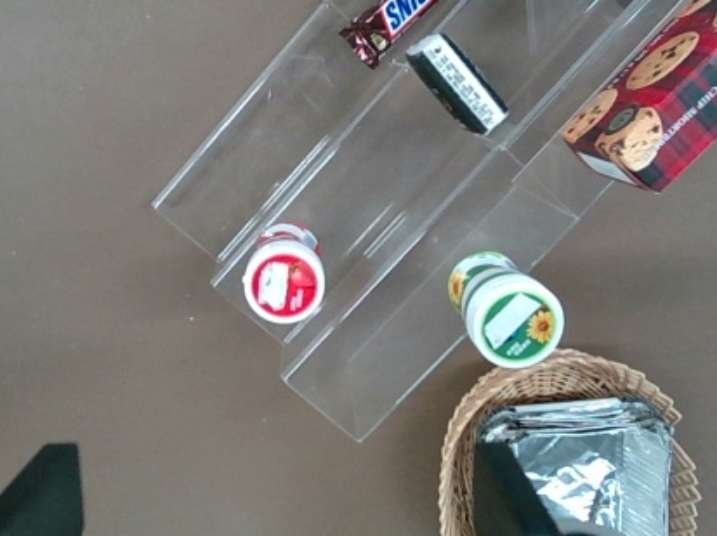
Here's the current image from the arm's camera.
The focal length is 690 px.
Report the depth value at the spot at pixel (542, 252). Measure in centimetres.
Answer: about 55cm
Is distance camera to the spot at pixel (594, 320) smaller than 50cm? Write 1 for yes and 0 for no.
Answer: 0
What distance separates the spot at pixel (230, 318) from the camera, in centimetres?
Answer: about 63cm
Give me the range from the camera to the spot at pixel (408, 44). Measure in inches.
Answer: about 20in
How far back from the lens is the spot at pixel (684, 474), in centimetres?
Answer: about 64cm
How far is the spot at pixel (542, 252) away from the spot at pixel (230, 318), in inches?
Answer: about 11in
